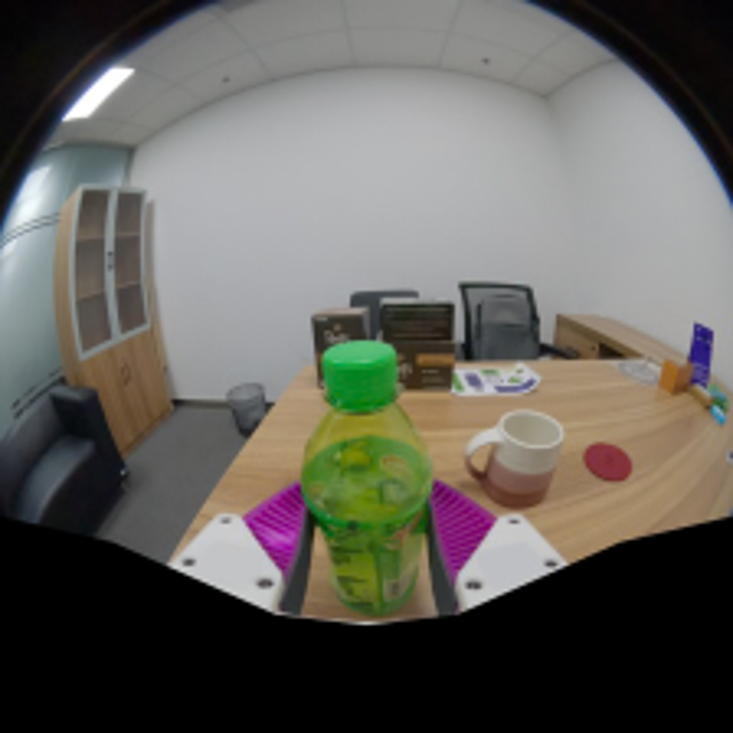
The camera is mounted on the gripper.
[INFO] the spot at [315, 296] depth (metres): 1.694
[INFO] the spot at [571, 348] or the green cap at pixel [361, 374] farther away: spot at [571, 348]
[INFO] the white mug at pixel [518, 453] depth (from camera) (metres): 0.232
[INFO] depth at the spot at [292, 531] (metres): 0.091
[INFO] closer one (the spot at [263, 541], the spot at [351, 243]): spot at [263, 541]
